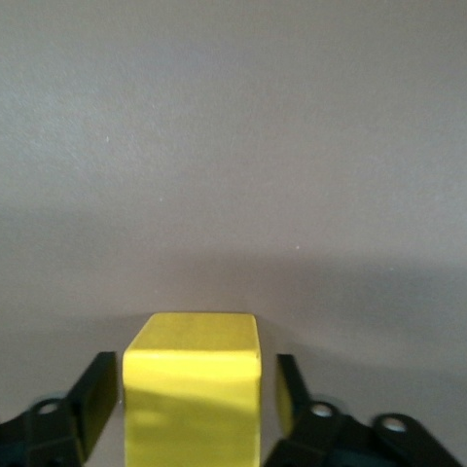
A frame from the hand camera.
How much should the claw move across and up or down to aim at the yellow block?
Left: 0 millimetres, up: 18 millimetres.
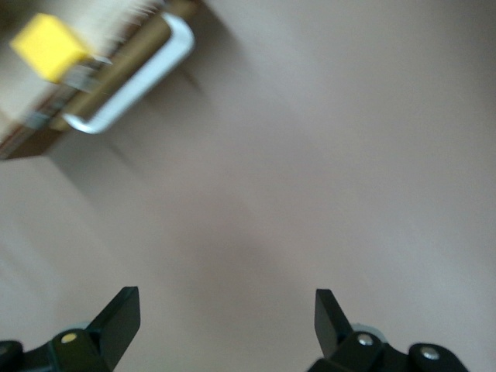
How much should the claw move across and up or down to aim at the yellow block?
A: left: 198 millimetres, down: 190 millimetres
B: right: 198 millimetres, up: 190 millimetres
C: left: 198 millimetres, up: 190 millimetres
D: right: 198 millimetres, down: 190 millimetres
C: left: 198 millimetres, up: 190 millimetres
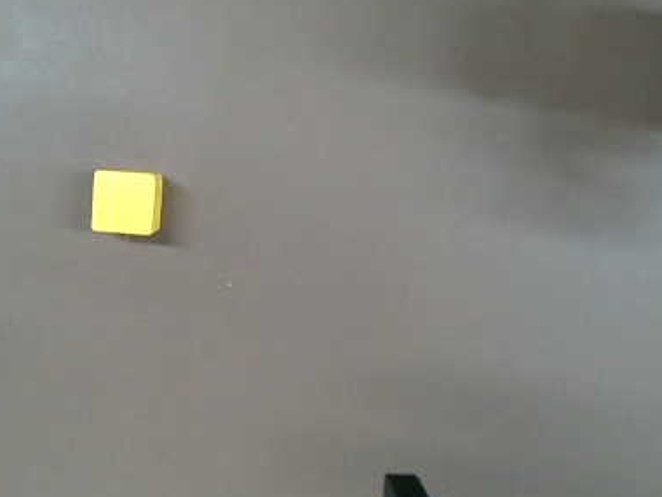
How much should the claw move across and up or down to aim at the yellow block?
A: right: 75 millimetres, down: 53 millimetres
B: left: 75 millimetres, down: 53 millimetres
C: right: 75 millimetres, up: 53 millimetres
D: left: 75 millimetres, up: 53 millimetres
D: left: 75 millimetres, up: 53 millimetres
